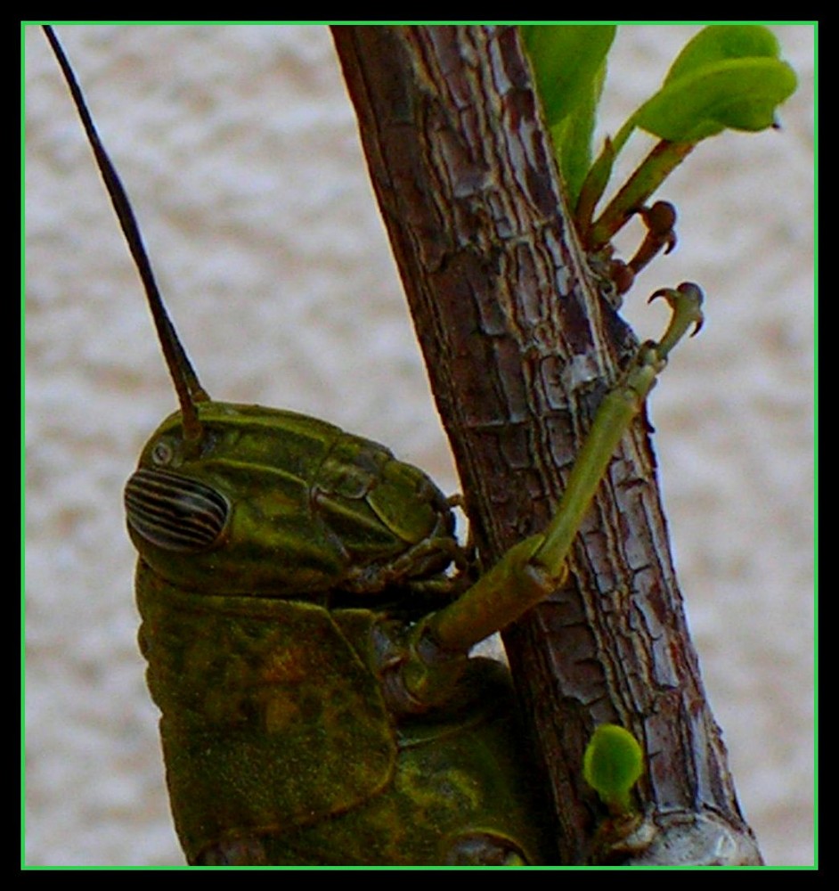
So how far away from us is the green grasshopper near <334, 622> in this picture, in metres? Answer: 0.06
